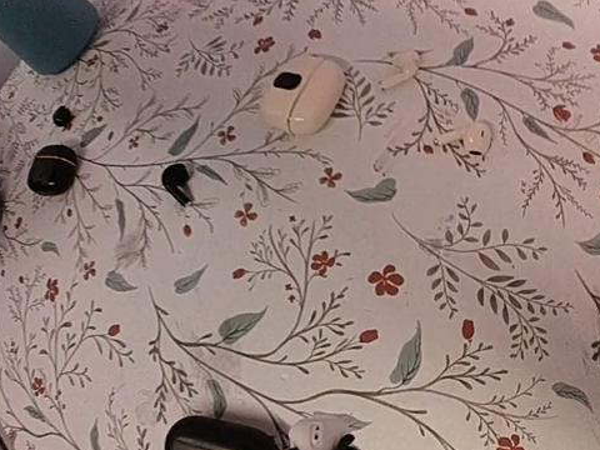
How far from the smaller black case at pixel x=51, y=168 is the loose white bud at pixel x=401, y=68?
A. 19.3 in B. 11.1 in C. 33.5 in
B. 11.1 in
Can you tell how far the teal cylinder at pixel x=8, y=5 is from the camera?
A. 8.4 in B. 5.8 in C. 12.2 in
C. 12.2 in
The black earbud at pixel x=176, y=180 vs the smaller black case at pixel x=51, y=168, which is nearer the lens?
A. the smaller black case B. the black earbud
B. the black earbud
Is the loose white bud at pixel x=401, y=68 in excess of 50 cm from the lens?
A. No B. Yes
A. No
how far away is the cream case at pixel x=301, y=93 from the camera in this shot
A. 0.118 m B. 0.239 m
B. 0.239 m
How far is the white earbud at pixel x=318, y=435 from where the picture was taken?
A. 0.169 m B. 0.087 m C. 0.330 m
B. 0.087 m
